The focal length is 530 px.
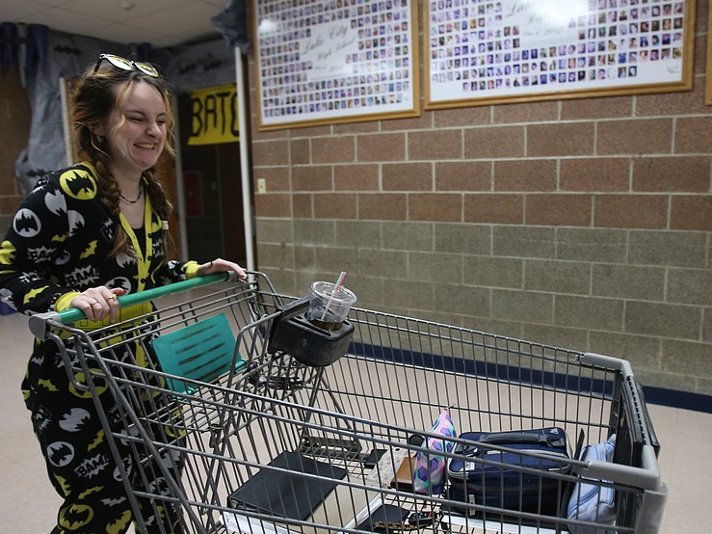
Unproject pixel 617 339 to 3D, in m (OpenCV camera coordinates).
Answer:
(1.45, 0.40, 2.76)

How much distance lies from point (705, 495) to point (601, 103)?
190cm

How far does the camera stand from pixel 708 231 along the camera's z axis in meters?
2.44

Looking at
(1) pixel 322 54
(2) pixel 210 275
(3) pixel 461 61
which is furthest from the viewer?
(1) pixel 322 54

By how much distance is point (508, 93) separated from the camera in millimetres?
2912

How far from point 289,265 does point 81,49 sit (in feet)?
11.9

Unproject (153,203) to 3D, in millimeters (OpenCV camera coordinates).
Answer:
(-536, -172, 1488)

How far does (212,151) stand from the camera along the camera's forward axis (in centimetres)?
737

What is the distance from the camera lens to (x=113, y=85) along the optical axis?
51.7 inches

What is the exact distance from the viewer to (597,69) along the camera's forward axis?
263 centimetres

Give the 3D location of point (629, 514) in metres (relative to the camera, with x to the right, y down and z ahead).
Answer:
(0.49, 0.44, 0.90)

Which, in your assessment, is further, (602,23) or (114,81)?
(602,23)

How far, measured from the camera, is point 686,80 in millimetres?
2410

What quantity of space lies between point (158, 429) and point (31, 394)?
0.35 m

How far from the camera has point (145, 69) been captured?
4.50 feet

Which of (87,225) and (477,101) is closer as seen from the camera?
(87,225)

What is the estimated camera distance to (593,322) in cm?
282

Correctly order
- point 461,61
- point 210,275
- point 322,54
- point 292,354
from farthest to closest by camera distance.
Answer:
1. point 322,54
2. point 461,61
3. point 210,275
4. point 292,354

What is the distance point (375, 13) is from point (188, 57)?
3.33 metres

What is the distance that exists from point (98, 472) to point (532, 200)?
7.99 feet

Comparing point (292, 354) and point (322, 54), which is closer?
point (292, 354)

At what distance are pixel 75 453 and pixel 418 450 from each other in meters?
0.86

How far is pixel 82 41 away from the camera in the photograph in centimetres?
578
